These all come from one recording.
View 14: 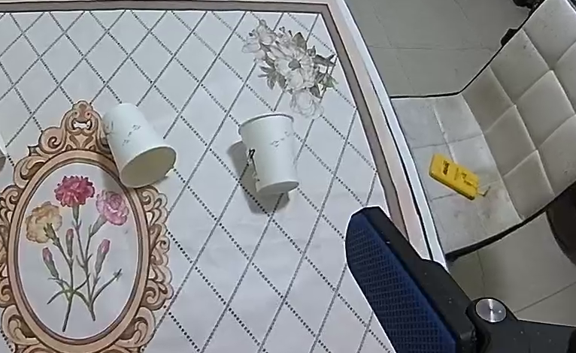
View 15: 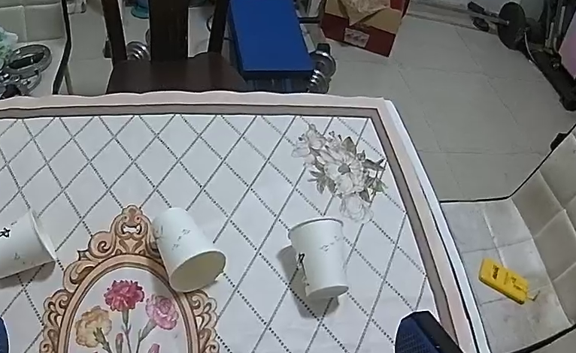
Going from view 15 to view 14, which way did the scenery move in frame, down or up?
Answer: up
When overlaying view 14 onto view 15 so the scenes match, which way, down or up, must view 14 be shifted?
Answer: down
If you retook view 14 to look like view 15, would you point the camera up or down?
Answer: up
